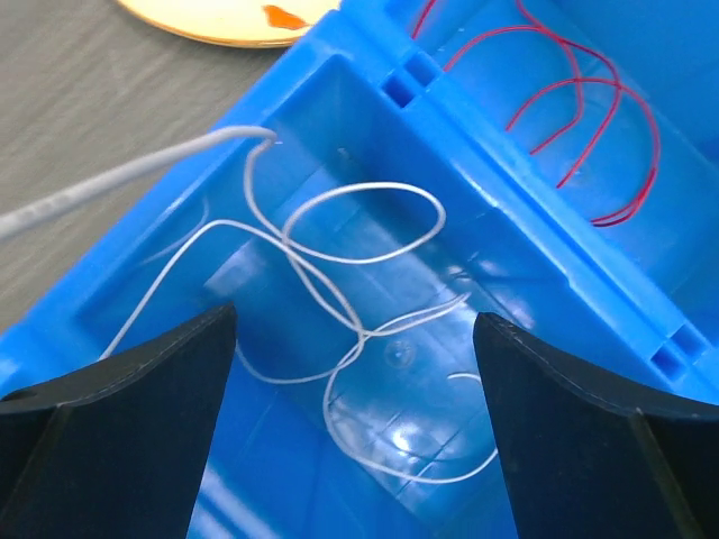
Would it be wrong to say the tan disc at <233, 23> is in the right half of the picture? yes
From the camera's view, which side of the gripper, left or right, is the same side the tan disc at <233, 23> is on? left
